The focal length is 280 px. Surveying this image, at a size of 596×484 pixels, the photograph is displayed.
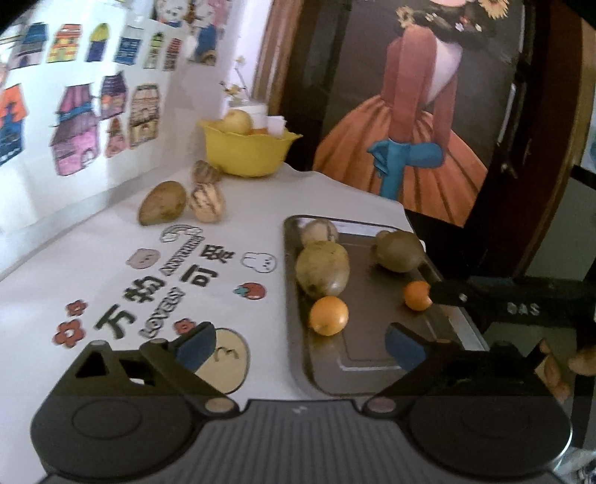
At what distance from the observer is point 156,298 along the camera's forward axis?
22.6cm

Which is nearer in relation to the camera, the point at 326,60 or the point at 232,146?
the point at 232,146

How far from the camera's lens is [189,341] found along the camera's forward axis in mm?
105

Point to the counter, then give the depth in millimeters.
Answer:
(93, 253), 249 millimeters

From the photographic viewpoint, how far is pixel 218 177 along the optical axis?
0.475 meters

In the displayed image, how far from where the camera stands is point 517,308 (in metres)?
0.129

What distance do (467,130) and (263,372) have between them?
0.937 metres

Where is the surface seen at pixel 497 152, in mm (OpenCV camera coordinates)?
(690, -371, 731)

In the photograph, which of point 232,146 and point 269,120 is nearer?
point 232,146

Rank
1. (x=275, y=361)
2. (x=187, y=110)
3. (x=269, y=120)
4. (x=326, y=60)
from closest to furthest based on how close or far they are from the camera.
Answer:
(x=275, y=361) → (x=187, y=110) → (x=269, y=120) → (x=326, y=60)

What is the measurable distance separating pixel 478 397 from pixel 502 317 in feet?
0.394

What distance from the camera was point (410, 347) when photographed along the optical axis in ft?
0.354

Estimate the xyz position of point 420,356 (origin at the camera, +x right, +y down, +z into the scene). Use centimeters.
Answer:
(4.8, 3.9, 9.8)

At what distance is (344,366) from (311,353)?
29 mm

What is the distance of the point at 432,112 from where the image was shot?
2.356 ft

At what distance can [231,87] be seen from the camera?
51.3cm

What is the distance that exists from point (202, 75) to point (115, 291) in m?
0.476

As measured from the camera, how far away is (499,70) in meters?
0.576
